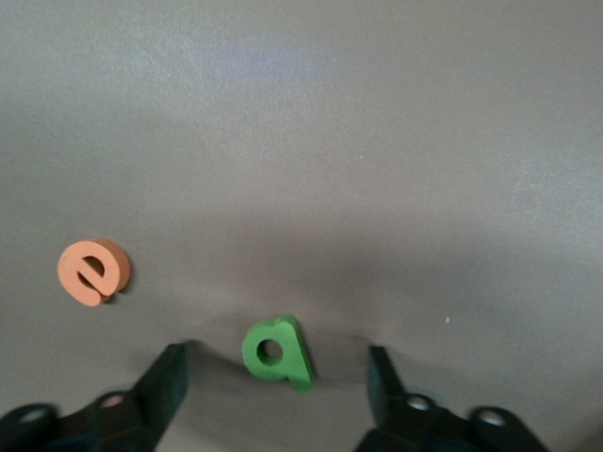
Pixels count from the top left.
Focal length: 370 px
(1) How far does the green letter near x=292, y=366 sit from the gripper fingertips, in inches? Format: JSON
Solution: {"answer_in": 0.7}
